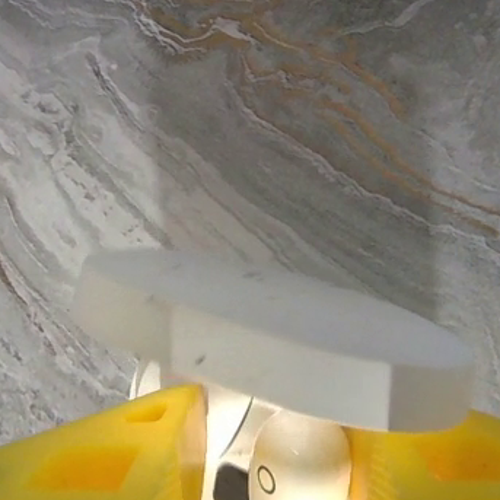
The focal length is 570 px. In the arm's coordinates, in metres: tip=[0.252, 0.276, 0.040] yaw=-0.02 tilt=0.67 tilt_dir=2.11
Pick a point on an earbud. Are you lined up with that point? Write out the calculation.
Earbud: at (299, 468)
Going straight down, the gripper lands at: (276, 408)
Offset right in the picture: about 0.006 m
Offset up in the picture: about -0.006 m
Picture right, in the arm's axes = (cos(yaw), sin(yaw)) = (cos(-0.02), sin(-0.02)) = (1.000, -0.020)
Picture up, in the arm's axes = (-sin(yaw), cos(yaw)) = (0.020, 1.000)
Move = offset right * picture right + offset up * picture up = 0.006 * (1.000, -0.020) + (-0.006) * (0.020, 1.000) = (0.006, -0.006) m
Target = tip + move = (0.252, 0.276) + (0.006, -0.006) = (0.258, 0.270) m
Distance to move = sqrt(0.006^2 + (-0.006)^2) = 0.008 m
Lined up (within 0.02 m)? 0.008 < 0.02, so yes
